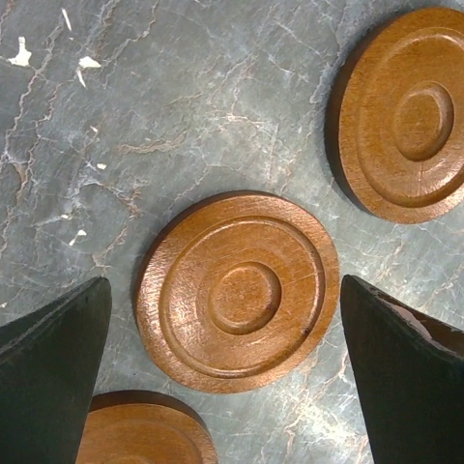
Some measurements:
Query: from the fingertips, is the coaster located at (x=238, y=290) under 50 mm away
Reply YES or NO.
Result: NO
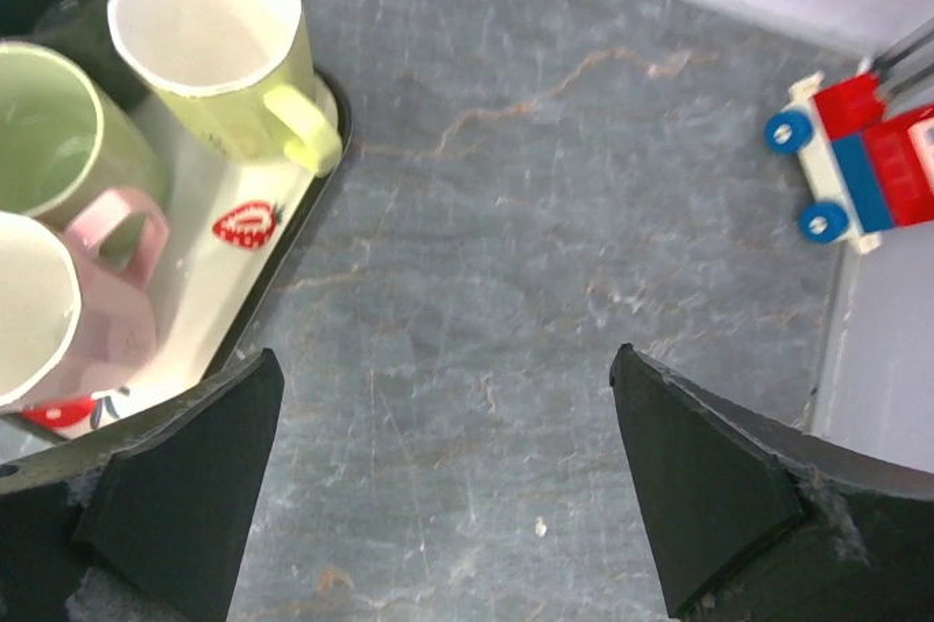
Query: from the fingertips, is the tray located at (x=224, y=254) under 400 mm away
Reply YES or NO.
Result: YES
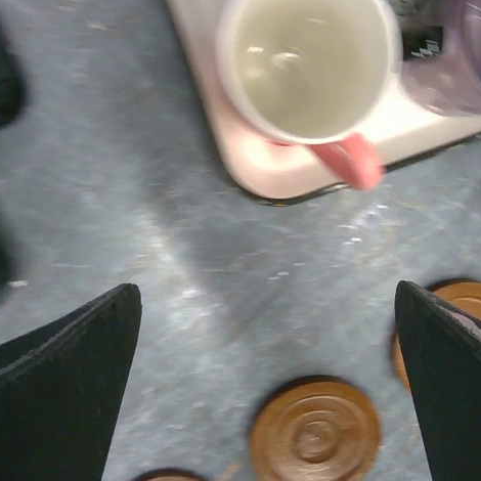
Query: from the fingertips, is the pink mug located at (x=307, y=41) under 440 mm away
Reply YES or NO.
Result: YES
